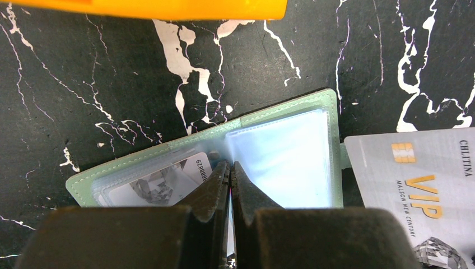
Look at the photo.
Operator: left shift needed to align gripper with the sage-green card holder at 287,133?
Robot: no
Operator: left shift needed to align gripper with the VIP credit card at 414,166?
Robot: no
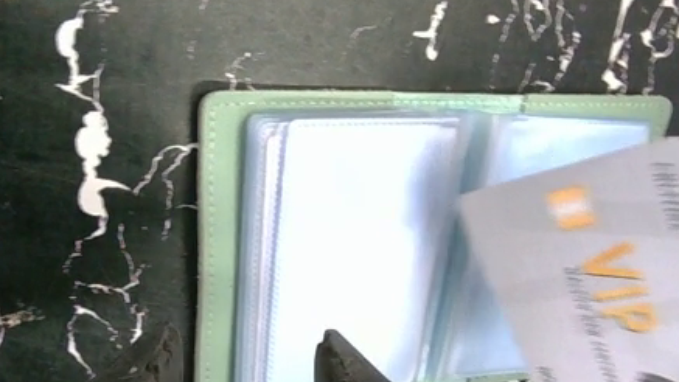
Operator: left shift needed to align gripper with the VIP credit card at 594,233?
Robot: no
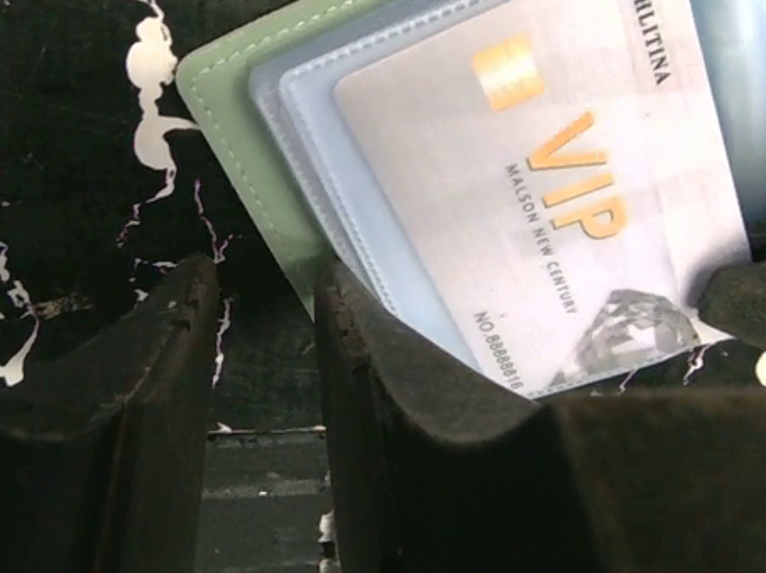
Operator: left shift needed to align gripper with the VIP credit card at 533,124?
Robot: no
